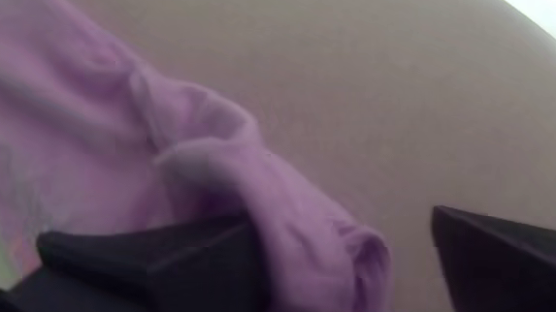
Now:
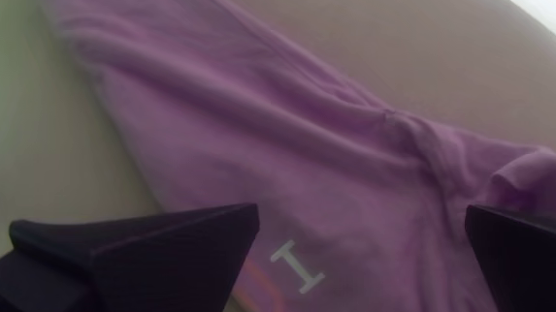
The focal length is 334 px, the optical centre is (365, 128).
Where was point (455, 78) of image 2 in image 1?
[239, 12]
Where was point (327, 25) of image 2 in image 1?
out of view
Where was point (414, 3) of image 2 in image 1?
out of view
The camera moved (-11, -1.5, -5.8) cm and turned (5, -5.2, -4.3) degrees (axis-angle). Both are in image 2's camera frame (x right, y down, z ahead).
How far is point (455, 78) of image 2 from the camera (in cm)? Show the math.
In image 1: (239, 12)
Lens distortion: too large to triangulate
Estimated depth ≈ 22.8 cm
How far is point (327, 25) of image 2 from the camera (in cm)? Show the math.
In image 1: out of view, so can't triangulate
Estimated depth ≈ 23.5 cm
